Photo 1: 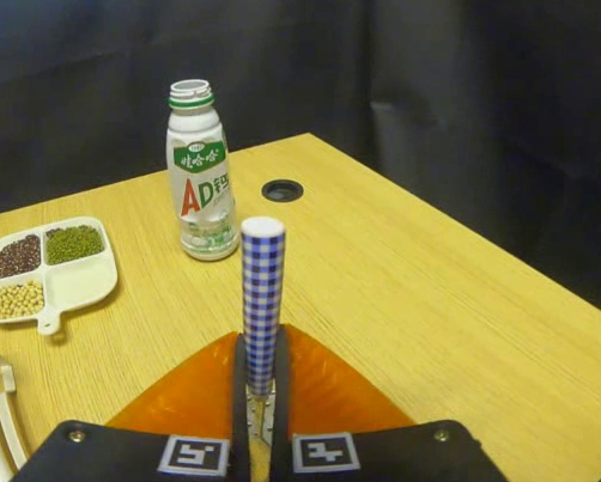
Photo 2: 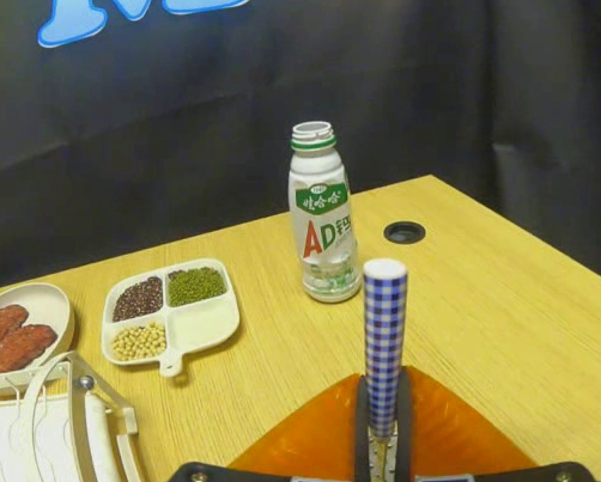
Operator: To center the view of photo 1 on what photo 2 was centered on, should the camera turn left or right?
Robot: left
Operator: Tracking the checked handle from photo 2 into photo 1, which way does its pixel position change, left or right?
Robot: left
